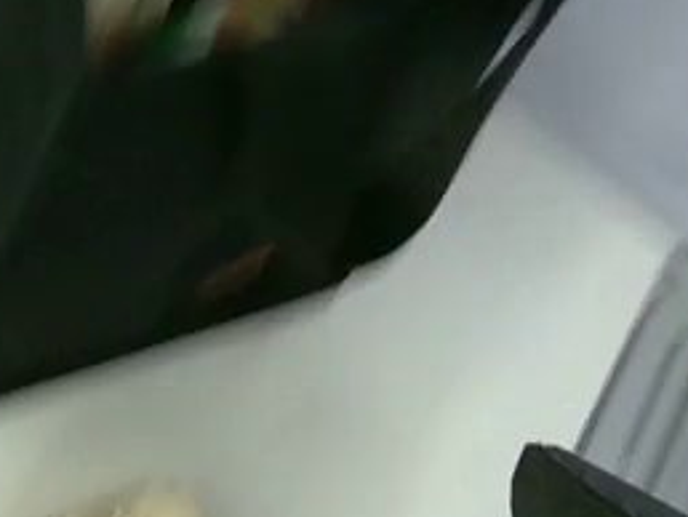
How far is the bag seen at (84, 190) from where the picture was taken? (Unit: mm) Number only.
339
How far does the surface at (14, 83) lie from the point of view of this shot? (Unit: mm) Number only.
325
Is it more than 390 millimeters from the camera to the surface at (460, 318)?
Yes
